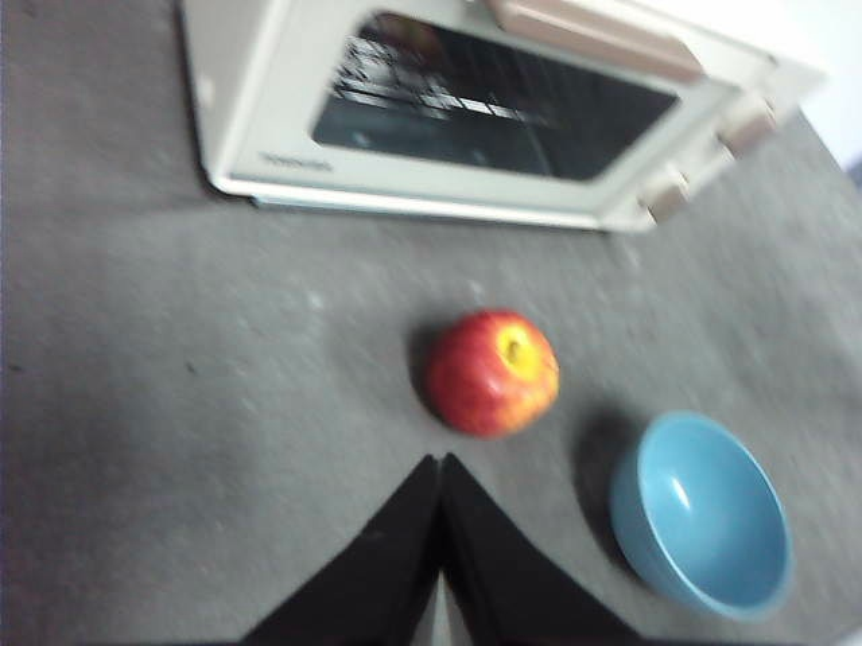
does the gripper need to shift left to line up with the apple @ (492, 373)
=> no
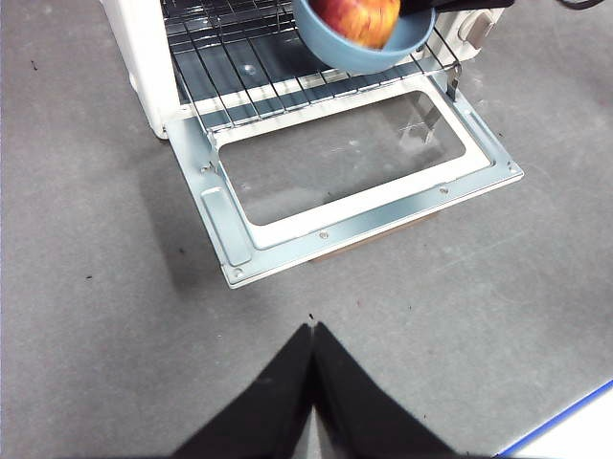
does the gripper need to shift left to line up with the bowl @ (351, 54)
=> no
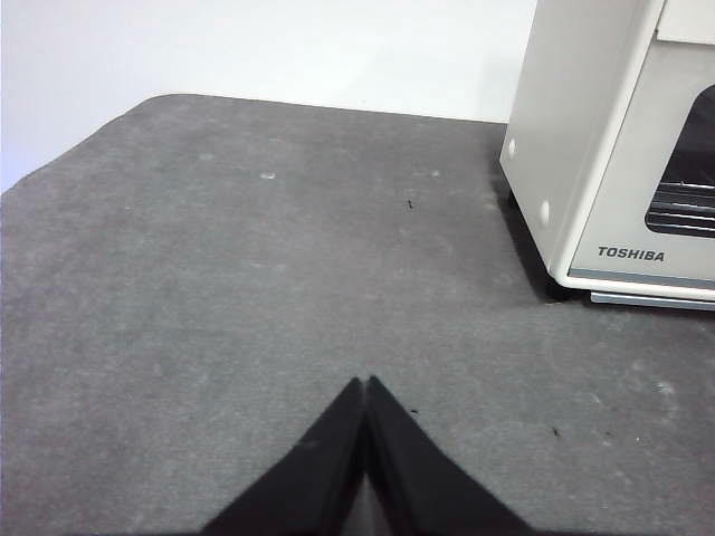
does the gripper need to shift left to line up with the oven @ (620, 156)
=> no
